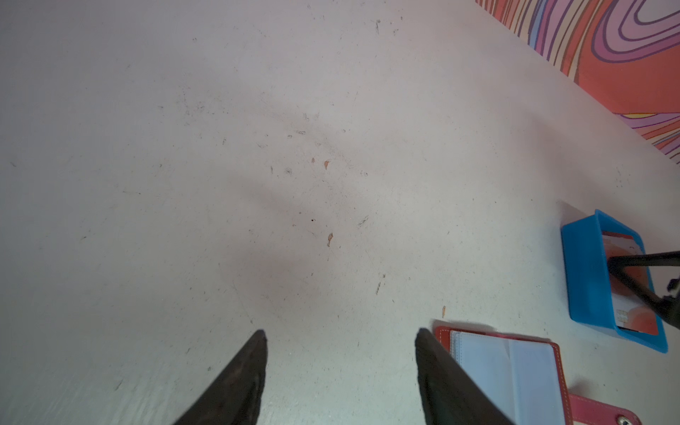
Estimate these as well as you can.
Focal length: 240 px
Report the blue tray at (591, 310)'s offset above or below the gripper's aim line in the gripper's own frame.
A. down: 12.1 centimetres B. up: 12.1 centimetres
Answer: A.
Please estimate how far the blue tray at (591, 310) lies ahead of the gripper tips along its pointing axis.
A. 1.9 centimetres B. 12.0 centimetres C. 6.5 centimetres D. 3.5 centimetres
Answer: B.
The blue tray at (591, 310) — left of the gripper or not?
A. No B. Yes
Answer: A.
